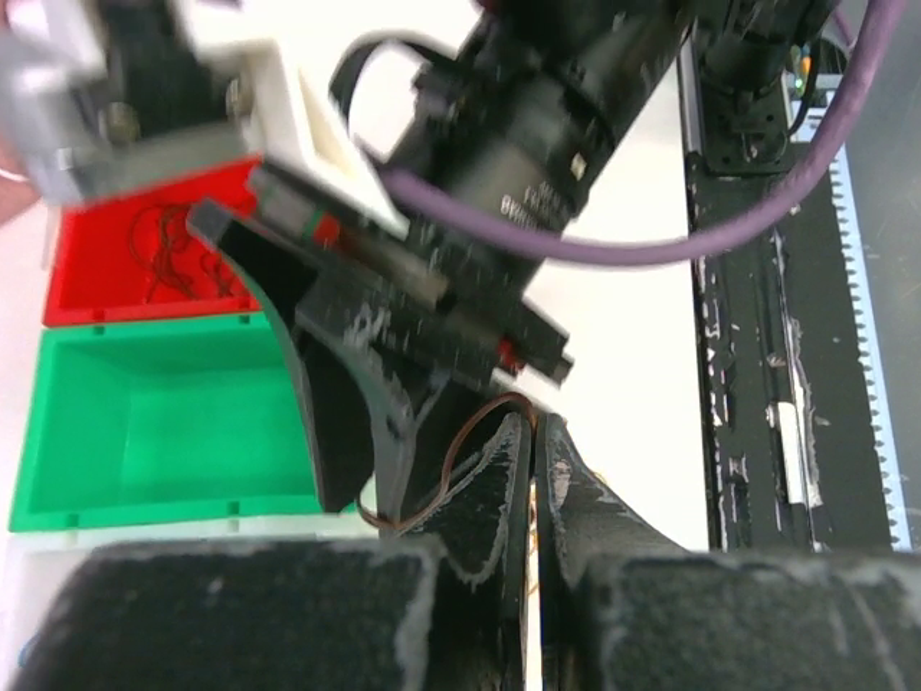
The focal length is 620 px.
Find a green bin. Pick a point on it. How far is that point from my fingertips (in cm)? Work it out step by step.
Where the fingertips would meet: pixel (534, 425), depth ~ 14.9 cm
Green bin: pixel (166, 442), depth ~ 43.1 cm
Ahead = object depth - fingertip depth = 43.1 - 14.9 = 28.2 cm
Right of the fingertips ~ -26.1 cm
Down from the fingertips ~ 4.8 cm
Total distance = sqrt(ahead**2 + right**2 + down**2) = sqrt(28.2**2 + (-26.1)**2 + 4.8**2) = 38.7 cm
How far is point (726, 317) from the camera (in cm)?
46.3
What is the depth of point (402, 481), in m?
0.177
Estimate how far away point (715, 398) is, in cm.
44.4
